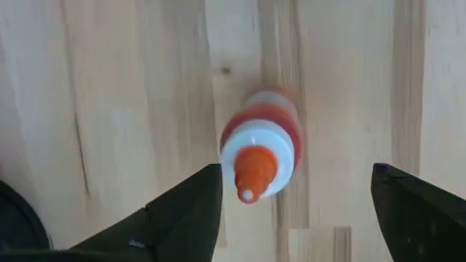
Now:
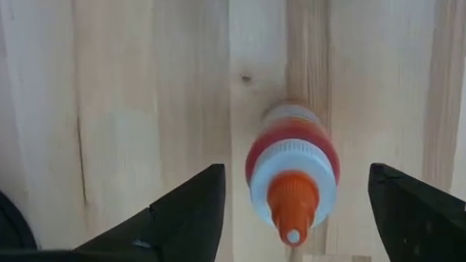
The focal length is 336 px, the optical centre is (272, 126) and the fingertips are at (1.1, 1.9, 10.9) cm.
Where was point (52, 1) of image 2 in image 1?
[45, 9]
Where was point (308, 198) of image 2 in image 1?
[268, 168]
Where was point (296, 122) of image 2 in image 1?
[268, 107]
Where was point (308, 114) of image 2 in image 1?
[282, 99]
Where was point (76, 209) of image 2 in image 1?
[80, 200]
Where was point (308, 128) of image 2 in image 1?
[279, 112]
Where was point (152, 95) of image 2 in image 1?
[141, 92]
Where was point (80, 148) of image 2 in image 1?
[79, 144]
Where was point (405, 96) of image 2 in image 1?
[371, 79]
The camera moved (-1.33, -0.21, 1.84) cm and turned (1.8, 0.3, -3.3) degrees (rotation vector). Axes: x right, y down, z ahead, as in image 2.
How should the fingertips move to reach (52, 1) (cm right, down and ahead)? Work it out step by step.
Match in image 1: (45, 9)
Lens distortion: small
Without the rotation = (45, 9) rotated by (-1.8, -0.3, 3.3) degrees = (52, 8)
Parallax in y = 8 - 1 = 7 px, too small to triangulate
Estimated depth ≈ 18.8 cm
Right of the camera ≈ -12.5 cm
Down from the camera ≈ -7.1 cm
Offset = (right, down, depth) - fingertips = (-12.5, -7.1, 18.8) - (1.1, 1.9, 10.9) = (-13.6, -9.0, 7.9) cm
Between the fingers? no
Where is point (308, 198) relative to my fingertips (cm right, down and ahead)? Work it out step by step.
Match in image 1: (268, 168)
Lens distortion: small
Without the rotation = (268, 168) rotated by (-1.8, -0.3, 3.3) degrees = (263, 178)
Parallax in x = 263 - 308 = -45 px
Pixels from centre = 263 - 272 = -9 px
Depth = (focal length · move right - pixels from centre · move ahead) / parallax = (336 · (-1.33) - (-9) · 1.84) / (-45) = (-446.88 - (-16.56)) / (-45) = -430.32 / (-45) = 9.6 cm
Right of the camera = (x - centre x) · depth / focal length = (308 - 272) · 9.6 / 336 = 1.0 cm
Down from the camera = (y - centre y) · depth / focal length = (198 - 126) · 9.6 / 336 = 2.1 cm
Offset = (right, down, depth) - fingertips = (1.0, 2.1, 9.6) - (1.1, 1.9, 10.9) = (-0.1, 0.2, -1.3) cm
Between the fingers? yes
